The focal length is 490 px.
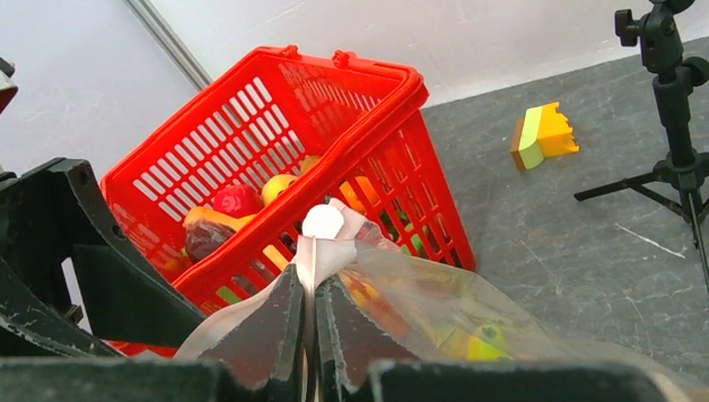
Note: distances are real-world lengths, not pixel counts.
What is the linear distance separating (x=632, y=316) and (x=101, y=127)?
0.857 m

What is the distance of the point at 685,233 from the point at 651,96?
212mm

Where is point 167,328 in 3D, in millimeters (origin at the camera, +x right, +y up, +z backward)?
(-98, -66, -246)

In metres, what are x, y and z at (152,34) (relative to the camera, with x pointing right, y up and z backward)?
(-0.407, 0.336, -0.961)

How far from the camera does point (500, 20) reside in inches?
28.38

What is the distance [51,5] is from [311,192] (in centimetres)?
75.1

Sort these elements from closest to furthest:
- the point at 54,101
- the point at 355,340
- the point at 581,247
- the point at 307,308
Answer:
the point at 355,340
the point at 307,308
the point at 581,247
the point at 54,101

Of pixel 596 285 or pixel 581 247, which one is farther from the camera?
pixel 581 247

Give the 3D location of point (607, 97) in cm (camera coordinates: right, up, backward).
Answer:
(30.9, 12.6, -62.8)

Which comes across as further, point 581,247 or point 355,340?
point 581,247

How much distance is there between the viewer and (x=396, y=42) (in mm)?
810

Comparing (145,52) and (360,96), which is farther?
(145,52)

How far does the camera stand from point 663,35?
1.115 ft

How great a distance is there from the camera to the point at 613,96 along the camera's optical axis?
2.046 feet

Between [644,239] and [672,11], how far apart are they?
0.208 m

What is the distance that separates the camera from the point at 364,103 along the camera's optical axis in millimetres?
502

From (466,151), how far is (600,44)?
227mm

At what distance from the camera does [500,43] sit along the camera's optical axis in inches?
29.36

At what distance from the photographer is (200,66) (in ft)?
3.346

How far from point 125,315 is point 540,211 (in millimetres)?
445

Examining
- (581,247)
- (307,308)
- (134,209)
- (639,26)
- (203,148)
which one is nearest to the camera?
(307,308)

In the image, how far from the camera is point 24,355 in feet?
0.627

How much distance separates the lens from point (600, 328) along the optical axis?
423mm
